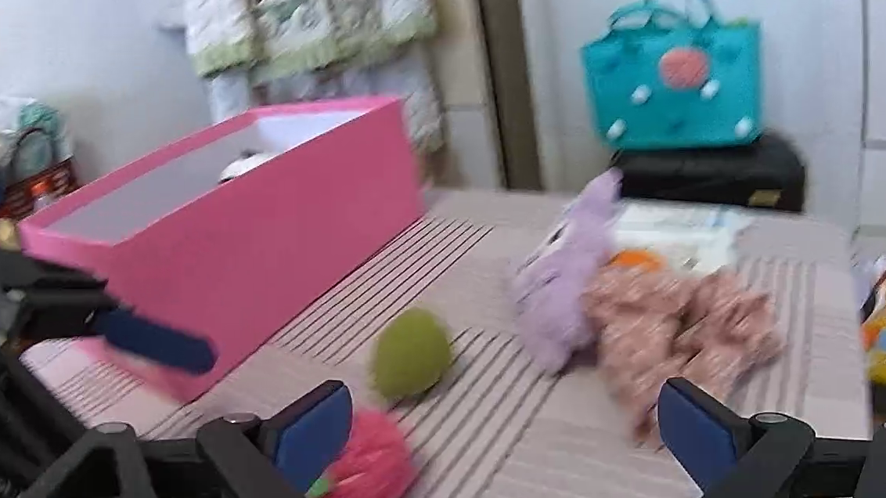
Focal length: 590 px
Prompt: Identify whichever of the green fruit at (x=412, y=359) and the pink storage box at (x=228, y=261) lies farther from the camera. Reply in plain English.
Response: It's the pink storage box.

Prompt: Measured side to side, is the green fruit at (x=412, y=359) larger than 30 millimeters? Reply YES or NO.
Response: YES

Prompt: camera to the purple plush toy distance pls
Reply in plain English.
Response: About 308 millimeters.

